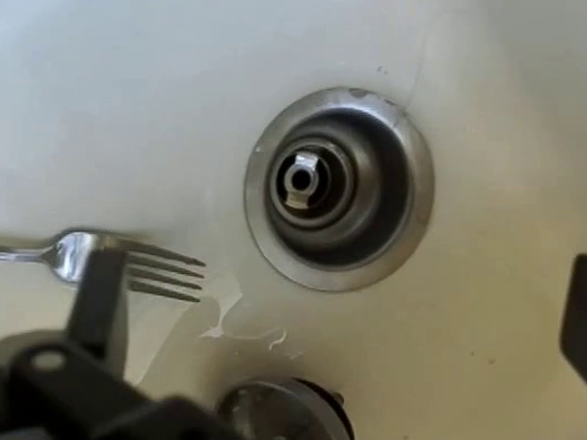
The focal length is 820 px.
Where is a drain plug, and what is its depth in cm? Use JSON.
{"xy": [340, 165], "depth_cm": 45.2}
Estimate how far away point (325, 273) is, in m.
0.452
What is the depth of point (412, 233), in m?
0.459
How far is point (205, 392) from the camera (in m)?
0.439
